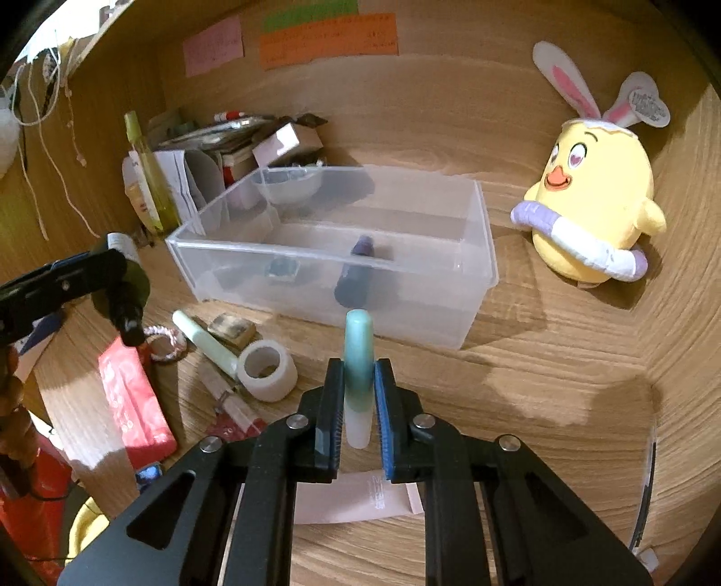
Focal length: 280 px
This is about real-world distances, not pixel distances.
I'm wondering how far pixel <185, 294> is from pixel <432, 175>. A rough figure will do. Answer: 296 millimeters
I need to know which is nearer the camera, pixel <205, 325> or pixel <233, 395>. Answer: pixel <233, 395>
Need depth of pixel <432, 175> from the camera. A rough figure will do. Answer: 257 millimeters
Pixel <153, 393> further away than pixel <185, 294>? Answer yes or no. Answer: no
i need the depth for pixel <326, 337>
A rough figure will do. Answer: 219 millimeters
